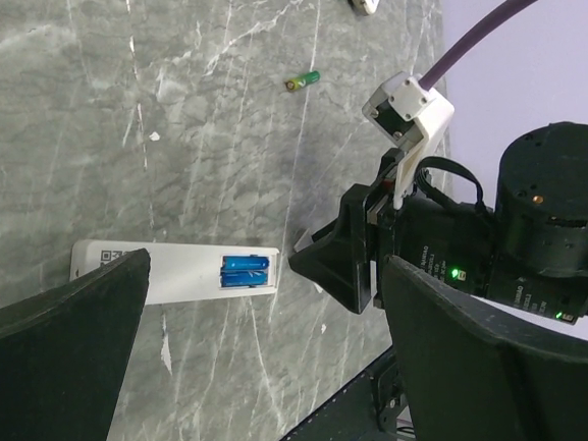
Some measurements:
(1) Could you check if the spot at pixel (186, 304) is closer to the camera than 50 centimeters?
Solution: Yes
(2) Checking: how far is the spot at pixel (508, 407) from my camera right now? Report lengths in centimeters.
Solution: Estimated at 7.2 centimeters.
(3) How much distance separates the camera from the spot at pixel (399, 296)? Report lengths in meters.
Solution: 0.126 meters from the camera.
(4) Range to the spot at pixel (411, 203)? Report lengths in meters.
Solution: Its depth is about 0.272 meters.
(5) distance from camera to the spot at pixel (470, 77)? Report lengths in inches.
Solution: It's about 27.8 inches away.
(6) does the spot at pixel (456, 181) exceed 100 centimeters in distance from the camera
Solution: No
